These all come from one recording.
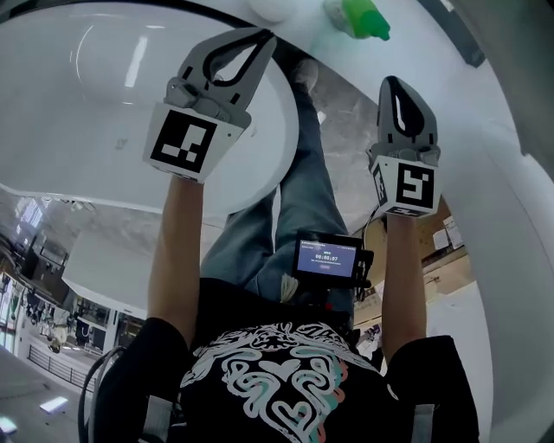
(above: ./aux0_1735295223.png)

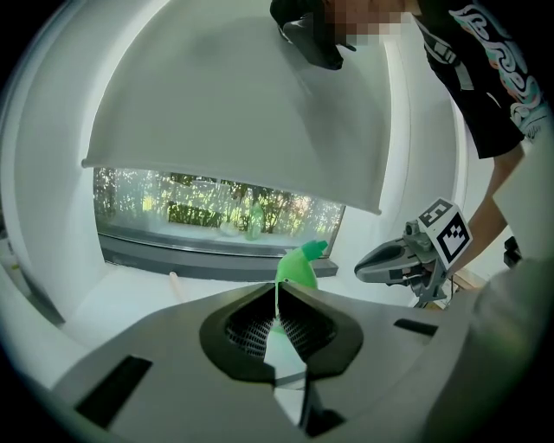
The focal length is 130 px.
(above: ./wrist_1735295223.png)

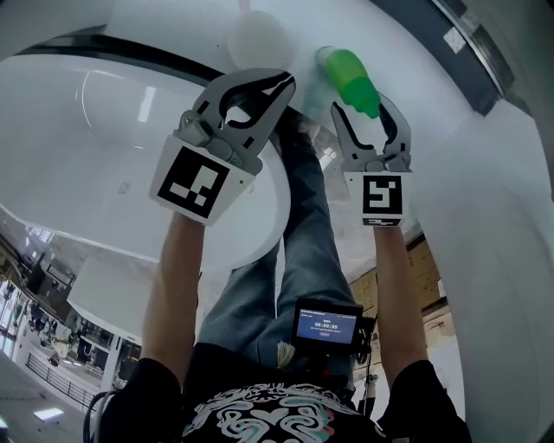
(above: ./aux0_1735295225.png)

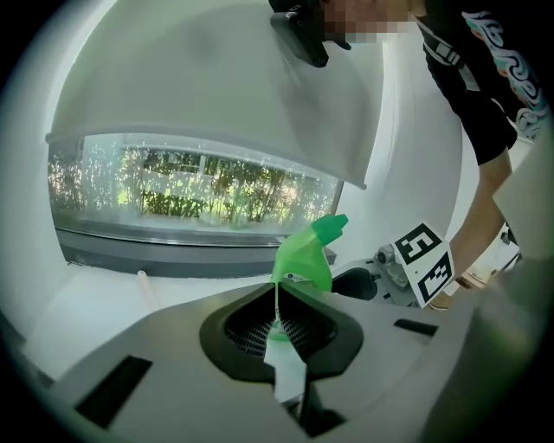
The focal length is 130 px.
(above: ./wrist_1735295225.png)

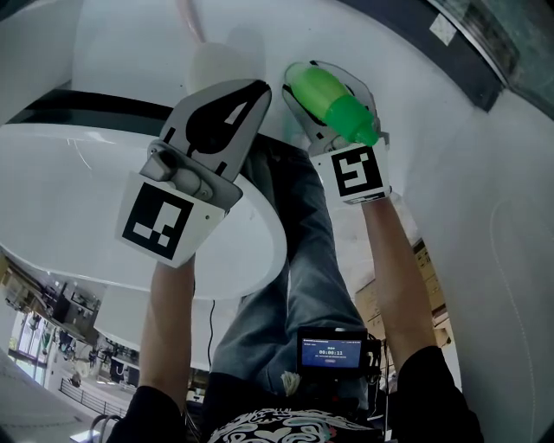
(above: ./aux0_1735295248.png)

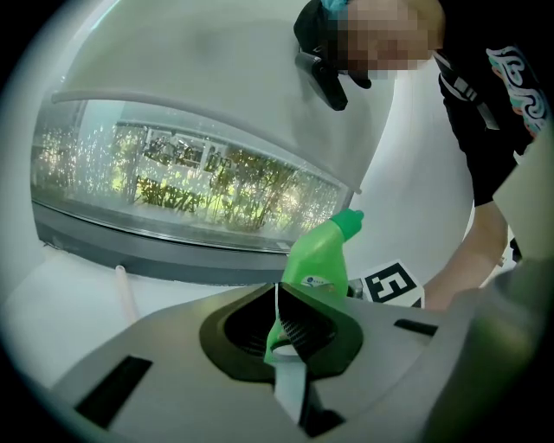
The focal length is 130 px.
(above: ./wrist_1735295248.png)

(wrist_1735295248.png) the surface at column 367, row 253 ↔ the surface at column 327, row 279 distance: 38 centimetres.
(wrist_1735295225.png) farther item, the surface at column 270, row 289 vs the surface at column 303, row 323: The surface at column 270, row 289.
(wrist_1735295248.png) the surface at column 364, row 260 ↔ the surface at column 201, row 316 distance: 49 centimetres.
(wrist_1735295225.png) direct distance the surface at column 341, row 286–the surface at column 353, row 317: 18 centimetres.
